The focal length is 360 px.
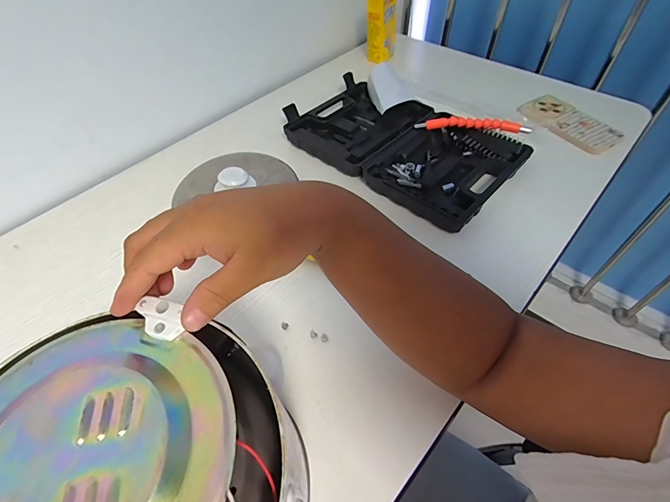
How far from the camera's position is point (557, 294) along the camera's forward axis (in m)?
1.17

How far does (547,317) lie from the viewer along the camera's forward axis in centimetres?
118.3

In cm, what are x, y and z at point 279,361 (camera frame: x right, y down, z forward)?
(-5.8, 11.6, 38.3)

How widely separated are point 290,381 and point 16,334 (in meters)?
0.33

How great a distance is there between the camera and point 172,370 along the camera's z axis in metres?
0.21

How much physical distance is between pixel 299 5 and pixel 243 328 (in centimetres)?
105.3

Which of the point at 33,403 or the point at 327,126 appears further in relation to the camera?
the point at 327,126

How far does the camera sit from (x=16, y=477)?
17.6 cm

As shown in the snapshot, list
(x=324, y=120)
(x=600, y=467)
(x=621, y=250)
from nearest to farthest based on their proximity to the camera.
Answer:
(x=600, y=467), (x=324, y=120), (x=621, y=250)

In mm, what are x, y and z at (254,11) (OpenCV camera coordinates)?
(-251, -745, 1132)

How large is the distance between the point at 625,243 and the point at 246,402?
1174mm

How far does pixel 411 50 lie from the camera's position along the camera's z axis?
987 millimetres

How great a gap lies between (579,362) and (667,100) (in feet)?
2.38

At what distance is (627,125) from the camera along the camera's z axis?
712 mm

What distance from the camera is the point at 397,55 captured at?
104.0 cm

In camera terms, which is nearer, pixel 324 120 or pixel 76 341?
pixel 76 341

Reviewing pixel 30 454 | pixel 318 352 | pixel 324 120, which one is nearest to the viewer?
pixel 30 454

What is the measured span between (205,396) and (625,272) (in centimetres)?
129.6

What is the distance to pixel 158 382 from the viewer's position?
200 millimetres

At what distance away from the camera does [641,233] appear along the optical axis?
0.99 metres

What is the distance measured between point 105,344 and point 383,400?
0.24 m

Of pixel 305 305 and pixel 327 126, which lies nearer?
pixel 305 305

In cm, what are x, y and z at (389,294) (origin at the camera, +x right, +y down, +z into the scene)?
(3.9, 3.1, 25.7)
